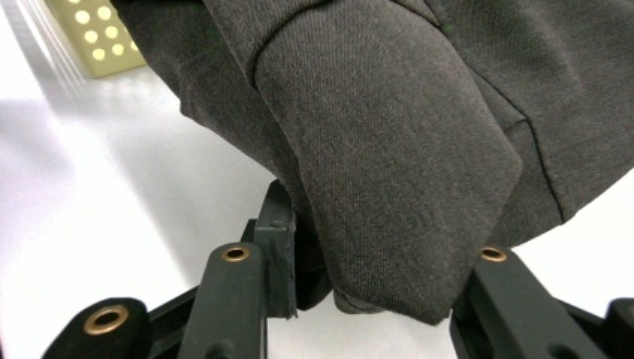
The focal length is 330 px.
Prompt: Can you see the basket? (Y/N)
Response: Y

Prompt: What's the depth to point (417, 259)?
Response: 66 mm.

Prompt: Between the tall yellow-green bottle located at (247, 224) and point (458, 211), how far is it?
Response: I can't see the tall yellow-green bottle here.

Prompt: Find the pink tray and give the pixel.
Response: There isn't a pink tray in this view.

